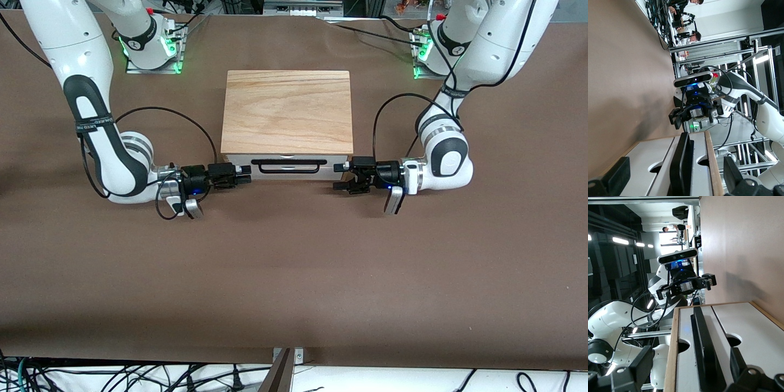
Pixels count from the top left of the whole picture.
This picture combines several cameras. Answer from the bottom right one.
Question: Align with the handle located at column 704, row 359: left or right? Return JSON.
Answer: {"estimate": "right"}

